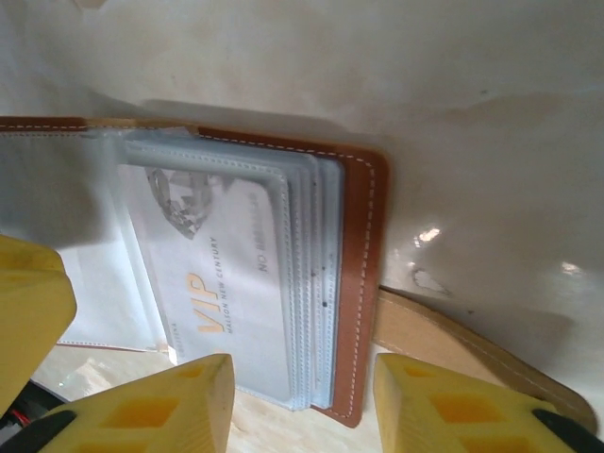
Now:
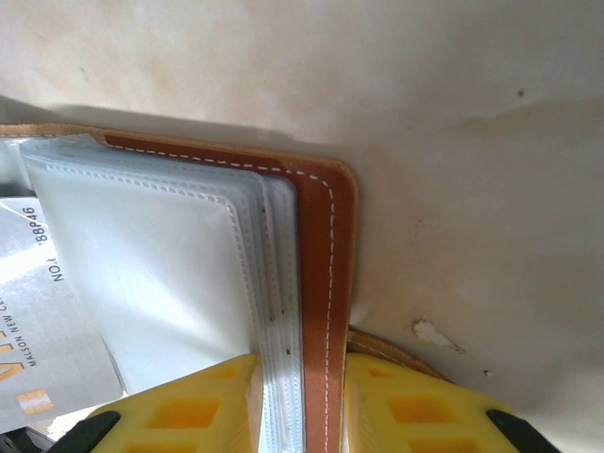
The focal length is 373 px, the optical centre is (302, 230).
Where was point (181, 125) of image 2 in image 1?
[244, 117]
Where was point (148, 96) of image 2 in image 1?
[221, 96]
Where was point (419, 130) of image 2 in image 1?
[416, 119]
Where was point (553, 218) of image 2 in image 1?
[512, 182]
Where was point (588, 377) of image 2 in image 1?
[547, 312]
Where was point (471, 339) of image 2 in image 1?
[459, 284]
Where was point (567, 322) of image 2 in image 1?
[529, 265]
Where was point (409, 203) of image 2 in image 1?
[410, 173]
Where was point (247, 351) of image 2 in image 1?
moved
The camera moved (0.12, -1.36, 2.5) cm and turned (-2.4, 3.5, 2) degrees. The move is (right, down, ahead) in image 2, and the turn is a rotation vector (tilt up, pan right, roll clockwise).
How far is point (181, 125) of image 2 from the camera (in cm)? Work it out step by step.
Match in image 1: (244, 117)
Lens distortion: small
With the camera's turn undone = (244, 117) rotated by (2.4, -3.5, -2) degrees = (215, 101)
Parallax in x = 215 − 181 = 34 px
Pixels from centre = 215 − 302 = -87 px
Depth = (focal length × move right − pixels from centre × move ahead) / parallax = (373 × 0.12 − (-87) × 2.5) / 34 = (44.76 − (-217.5)) / 34 = 262.26 / 34 = 7.7 cm
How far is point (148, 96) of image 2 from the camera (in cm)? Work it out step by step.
Match in image 1: (221, 96)
Lens distortion: small
With the camera's turn undone = (221, 96) rotated by (2.4, -3.5, -2) degrees = (190, 79)
Parallax in x = 190 − 148 = 42 px
Pixels from centre = 190 − 302 = -112 px
Depth = (focal length × move right − pixels from centre × move ahead) / parallax = (373 × 0.12 − (-112) × 2.5) / 42 = (44.76 − (-280)) / 42 = 324.76 / 42 = 7.7 cm
